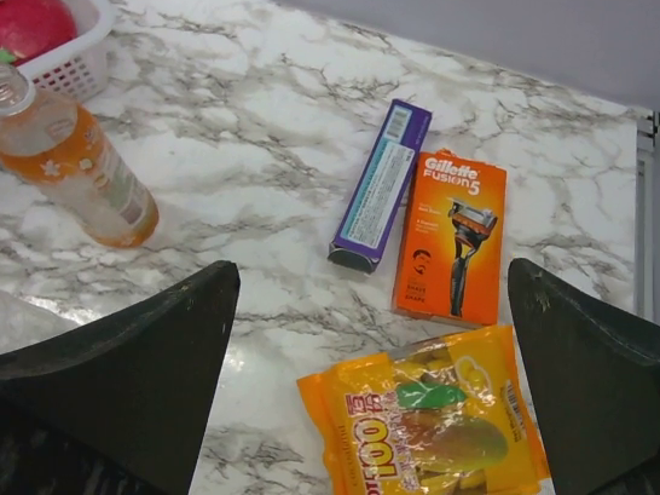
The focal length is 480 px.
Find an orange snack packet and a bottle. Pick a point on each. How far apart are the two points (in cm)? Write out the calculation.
Orange snack packet: at (426, 416), depth ≈ 36.5 cm
Bottle: at (55, 144), depth ≈ 30.6 cm
Difference across the image ≈ 31.9 cm
Depth difference = 36.5 - 30.6 = 5.9 cm
Total distance = √(difference across the image² + depth difference²) = √(31.9² + 5.9²) = 32.4 cm
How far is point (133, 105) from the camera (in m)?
0.53
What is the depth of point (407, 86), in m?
0.59
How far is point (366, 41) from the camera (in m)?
0.61
